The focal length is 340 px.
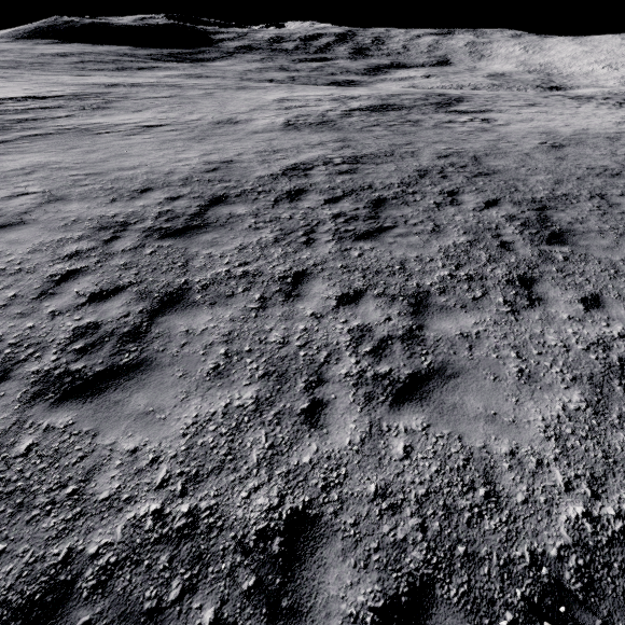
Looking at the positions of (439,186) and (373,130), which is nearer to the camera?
(439,186)

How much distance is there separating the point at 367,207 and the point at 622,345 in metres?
5.66

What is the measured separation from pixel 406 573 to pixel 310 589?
84 centimetres

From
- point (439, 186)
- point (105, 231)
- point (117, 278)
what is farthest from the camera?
point (439, 186)

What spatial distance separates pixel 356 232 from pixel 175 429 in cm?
555

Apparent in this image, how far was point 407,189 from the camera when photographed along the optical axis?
32.1 ft

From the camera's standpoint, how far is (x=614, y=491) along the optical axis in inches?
139

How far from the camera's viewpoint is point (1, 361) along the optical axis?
14.8 feet

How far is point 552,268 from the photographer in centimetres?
681

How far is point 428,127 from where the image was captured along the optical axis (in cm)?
1670

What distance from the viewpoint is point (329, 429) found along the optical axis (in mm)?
3937

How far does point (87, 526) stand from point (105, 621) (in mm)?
789

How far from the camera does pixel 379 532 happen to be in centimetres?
315

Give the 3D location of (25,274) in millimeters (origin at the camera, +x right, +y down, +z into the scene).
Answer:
(-5180, -680, 6054)

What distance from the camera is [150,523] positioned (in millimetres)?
3105

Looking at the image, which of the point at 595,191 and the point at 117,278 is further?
the point at 595,191

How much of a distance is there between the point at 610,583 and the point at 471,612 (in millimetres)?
1272

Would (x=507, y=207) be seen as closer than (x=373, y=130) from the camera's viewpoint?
Yes

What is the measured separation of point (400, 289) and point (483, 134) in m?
13.5

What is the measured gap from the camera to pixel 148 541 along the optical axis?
9.83 feet

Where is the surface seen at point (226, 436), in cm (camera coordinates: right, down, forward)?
(-97, 141, 380)

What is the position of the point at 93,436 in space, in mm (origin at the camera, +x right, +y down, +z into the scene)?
(-2463, 1401, 3737)

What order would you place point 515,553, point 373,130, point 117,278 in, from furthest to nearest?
point 373,130, point 117,278, point 515,553
